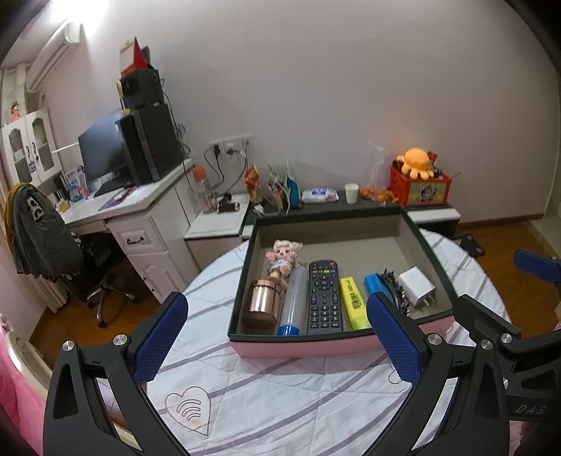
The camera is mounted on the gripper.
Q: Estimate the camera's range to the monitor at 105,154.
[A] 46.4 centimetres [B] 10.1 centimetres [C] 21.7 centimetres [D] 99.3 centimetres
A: D
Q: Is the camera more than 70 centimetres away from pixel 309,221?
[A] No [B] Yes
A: A
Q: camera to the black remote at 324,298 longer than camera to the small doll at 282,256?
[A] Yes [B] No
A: B
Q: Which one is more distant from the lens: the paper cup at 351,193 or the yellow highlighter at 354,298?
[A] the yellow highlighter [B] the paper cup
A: B
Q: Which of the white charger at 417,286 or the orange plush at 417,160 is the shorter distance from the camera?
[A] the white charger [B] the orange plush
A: A
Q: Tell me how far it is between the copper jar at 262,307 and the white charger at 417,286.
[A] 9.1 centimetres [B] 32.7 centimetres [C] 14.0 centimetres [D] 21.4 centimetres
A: D
